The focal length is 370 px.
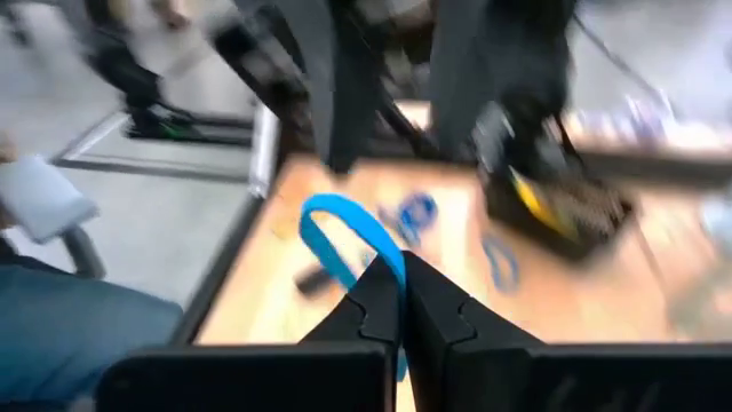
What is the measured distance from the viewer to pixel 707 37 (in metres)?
3.415

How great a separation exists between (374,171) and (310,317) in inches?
10.30

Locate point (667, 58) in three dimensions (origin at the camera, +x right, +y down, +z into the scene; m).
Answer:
(2.506, -1.201, 3.043)

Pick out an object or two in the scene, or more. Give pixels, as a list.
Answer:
- blue clip ring [344, 234]

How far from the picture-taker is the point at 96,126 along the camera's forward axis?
234.9 centimetres

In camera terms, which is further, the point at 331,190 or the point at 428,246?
the point at 331,190

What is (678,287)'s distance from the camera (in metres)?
0.404

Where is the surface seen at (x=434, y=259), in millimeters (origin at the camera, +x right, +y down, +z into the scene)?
(81, 64, 435)

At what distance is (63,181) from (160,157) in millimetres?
1572

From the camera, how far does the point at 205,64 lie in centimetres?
310.0

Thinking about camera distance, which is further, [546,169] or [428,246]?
[546,169]

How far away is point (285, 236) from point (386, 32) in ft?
1.135

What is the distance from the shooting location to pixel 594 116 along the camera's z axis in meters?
0.647

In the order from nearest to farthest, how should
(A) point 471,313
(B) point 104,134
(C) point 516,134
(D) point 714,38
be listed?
(A) point 471,313, (C) point 516,134, (B) point 104,134, (D) point 714,38

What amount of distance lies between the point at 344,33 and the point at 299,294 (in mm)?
313

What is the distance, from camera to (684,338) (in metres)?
0.359

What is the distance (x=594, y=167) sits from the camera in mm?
543

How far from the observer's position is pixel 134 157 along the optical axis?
2083 millimetres
